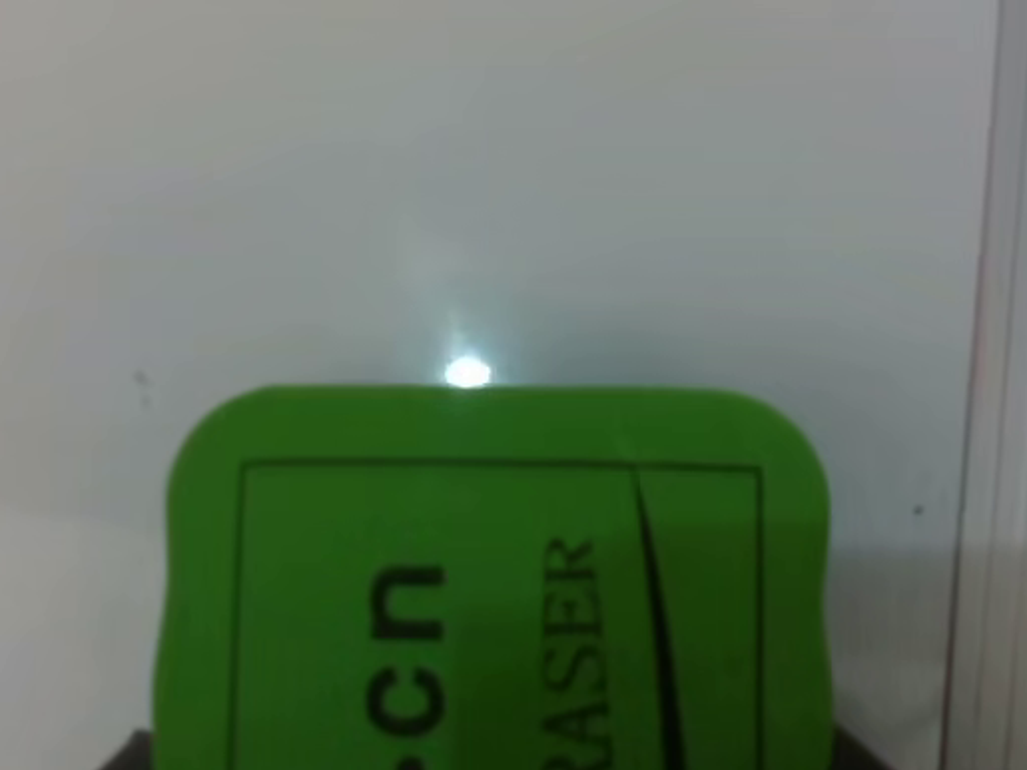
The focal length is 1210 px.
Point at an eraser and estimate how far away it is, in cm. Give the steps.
Pixel: (495, 671)
Edges: (156, 672), (828, 672)
Span in pixels = 828 - 156 = 672 px
Physical span ≈ 5.3 cm
Depth = focal length * physical span / span in pixels = 1210 * 5.3 / 672 = 9.5 cm
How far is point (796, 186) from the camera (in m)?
0.149
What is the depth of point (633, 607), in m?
0.096
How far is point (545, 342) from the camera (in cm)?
15.1
